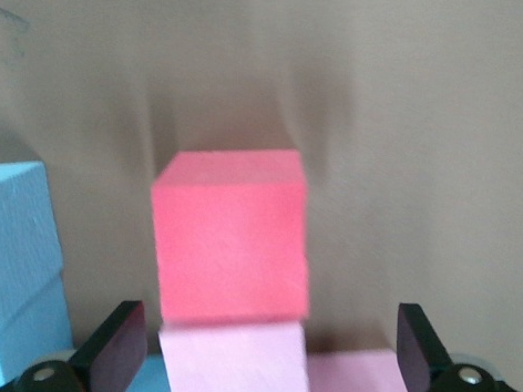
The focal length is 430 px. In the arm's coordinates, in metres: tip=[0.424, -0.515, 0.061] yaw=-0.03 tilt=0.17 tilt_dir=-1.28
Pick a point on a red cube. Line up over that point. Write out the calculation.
Red cube: at (231, 239)
Going straight down, the gripper lands at: (271, 319)
Error right in the image ≈ -0.014 m
Error up in the image ≈ 0.035 m
Image right, in the arm's axes = (cos(yaw), sin(yaw)) = (cos(-0.03), sin(-0.03)) = (1.000, -0.030)
Image up, in the arm's axes = (-sin(yaw), cos(yaw)) = (0.030, 1.000)
Move = error right × image right + error up × image up = -0.014 × (1.000, -0.030) + 0.035 × (0.030, 1.000) = (-0.013, 0.035) m
New position = tip + move = (0.424, -0.515) + (-0.013, 0.035) = (0.411, -0.480) m
Distance to move = √((-0.013)² + 0.035²) = 0.037 m
Lined up to begin with (within 0.02 m)? 0.037 ≥ 0.02, so no
